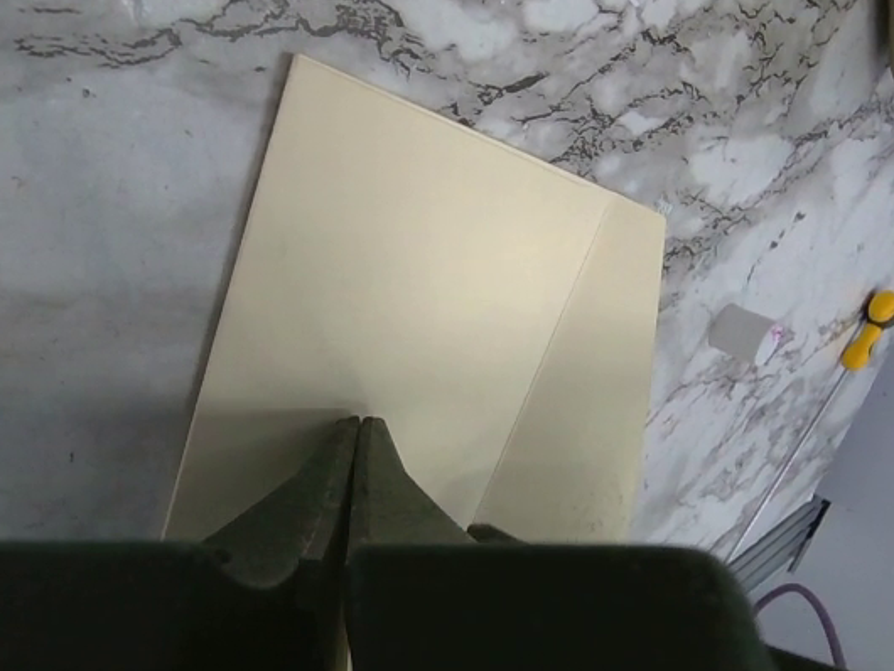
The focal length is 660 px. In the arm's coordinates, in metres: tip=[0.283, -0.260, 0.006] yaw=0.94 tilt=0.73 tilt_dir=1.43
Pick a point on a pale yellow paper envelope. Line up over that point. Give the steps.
Pale yellow paper envelope: pixel (436, 282)
Spot straight below the gripper: (345, 422)
Offset right in the picture ≈ 0.025 m
Offset up in the picture ≈ 0.029 m
Picture right, in the arm's axes = (cos(yaw), sin(yaw)) = (cos(0.94), sin(0.94)) = (0.590, 0.808)
Picture up, in the arm's axes = (-sin(yaw), cos(yaw)) = (-0.808, 0.590)
Move = offset right × picture right + offset up × picture up = 0.025 × (0.590, 0.808) + 0.029 × (-0.808, 0.590) = (-0.009, 0.037) m
Target = tip + move = (0.283, -0.260) + (-0.009, 0.037) = (0.274, -0.223) m
Length of the move = √((-0.009)² + 0.037²) = 0.038 m
Already lined up (within 0.02 m)? 0.038 ≥ 0.02, so no
